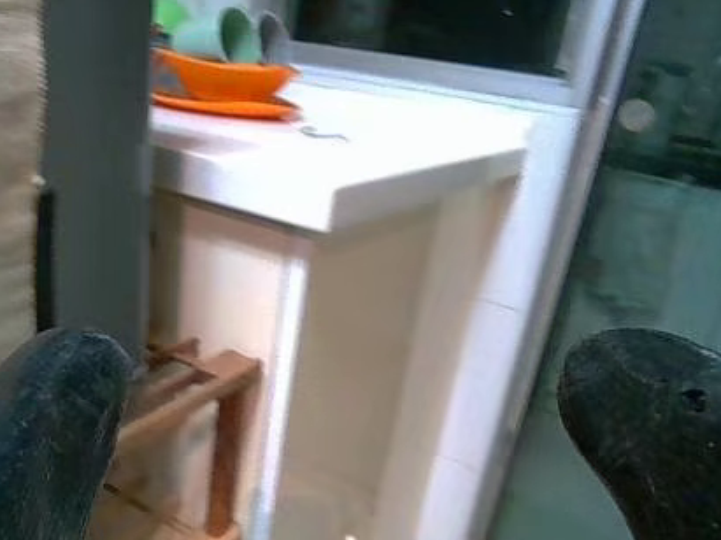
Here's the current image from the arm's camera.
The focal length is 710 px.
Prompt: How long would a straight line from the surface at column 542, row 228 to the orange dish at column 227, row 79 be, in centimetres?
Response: They're about 47.9 centimetres apart.

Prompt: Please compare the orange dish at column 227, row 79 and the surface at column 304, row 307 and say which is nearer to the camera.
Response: Looks like the surface at column 304, row 307.

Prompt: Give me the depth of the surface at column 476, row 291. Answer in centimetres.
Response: Somewhere near 106.6 centimetres.

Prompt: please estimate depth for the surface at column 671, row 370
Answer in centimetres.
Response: Roughly 8.3 centimetres.

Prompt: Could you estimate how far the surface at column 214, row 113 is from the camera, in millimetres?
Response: Its depth is about 840 millimetres.

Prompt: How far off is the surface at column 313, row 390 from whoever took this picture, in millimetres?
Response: I'd say 656 millimetres.

